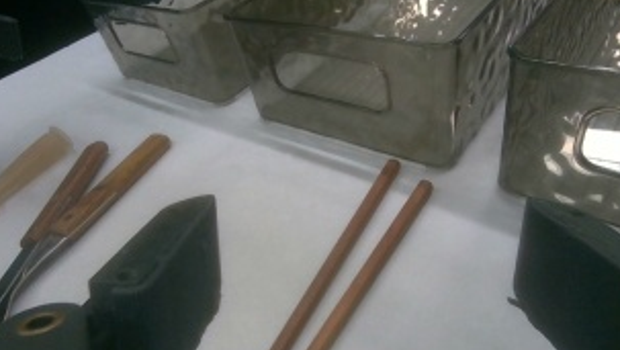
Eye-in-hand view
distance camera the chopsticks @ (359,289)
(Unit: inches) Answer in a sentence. Looking through the camera, the chopsticks @ (359,289) is about 8 inches away.
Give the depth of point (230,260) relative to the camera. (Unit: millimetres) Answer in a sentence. The range from the camera to point (230,260) is 231 millimetres.
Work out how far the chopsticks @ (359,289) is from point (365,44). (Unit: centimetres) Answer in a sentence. A straight line from the chopsticks @ (359,289) to point (365,44) would be 12 centimetres long.
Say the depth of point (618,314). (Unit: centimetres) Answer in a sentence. Point (618,314) has a depth from the camera of 6 centimetres.
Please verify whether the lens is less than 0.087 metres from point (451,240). No.
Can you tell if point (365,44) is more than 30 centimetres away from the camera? No.
